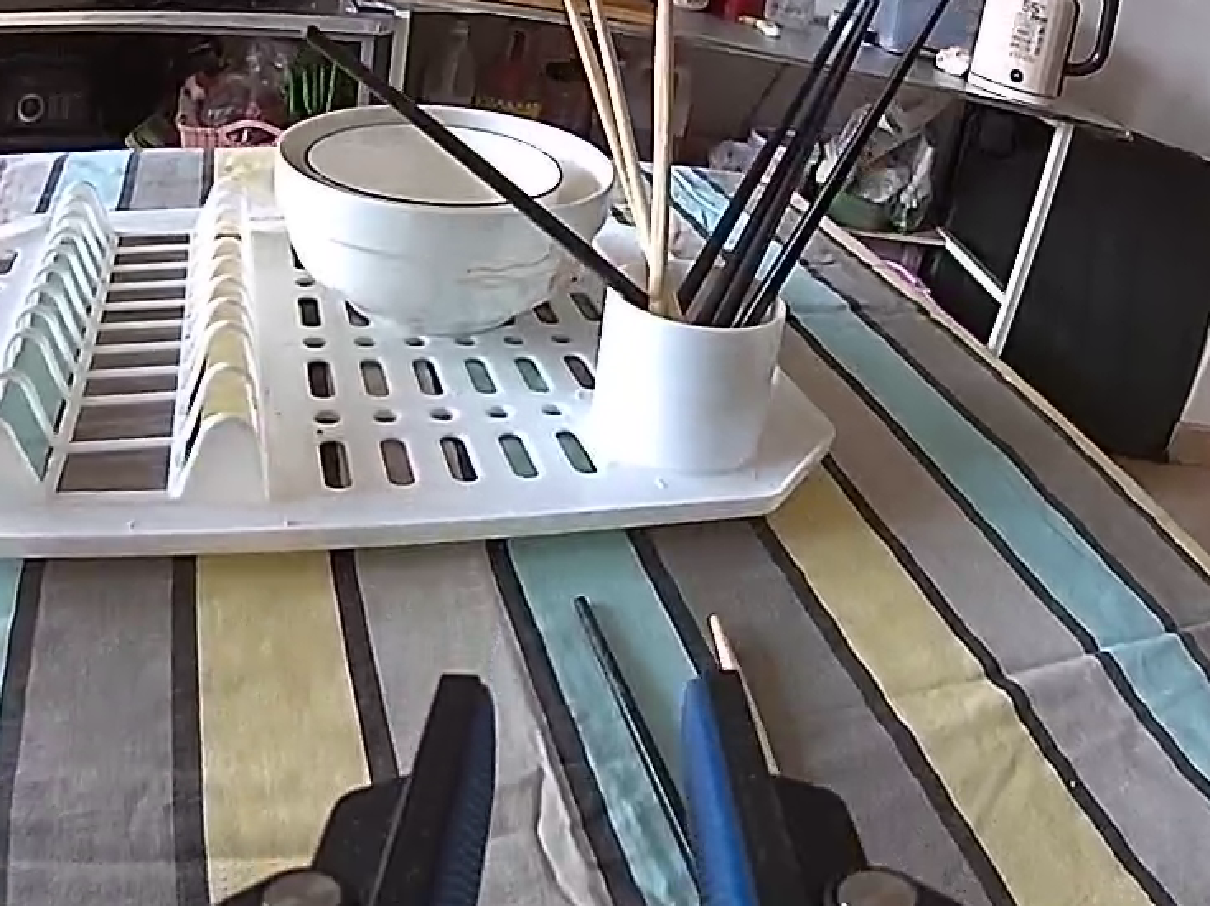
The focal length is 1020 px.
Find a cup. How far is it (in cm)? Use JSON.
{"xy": [683, 397], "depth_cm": 36.3}
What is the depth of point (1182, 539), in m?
0.416
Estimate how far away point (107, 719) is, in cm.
24.8
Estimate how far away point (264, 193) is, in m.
0.581
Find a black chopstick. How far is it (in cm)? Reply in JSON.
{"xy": [757, 308], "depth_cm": 38.0}
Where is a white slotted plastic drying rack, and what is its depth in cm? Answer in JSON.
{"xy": [88, 382], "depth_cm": 37.7}
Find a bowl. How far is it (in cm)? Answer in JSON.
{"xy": [391, 226], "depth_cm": 38.9}
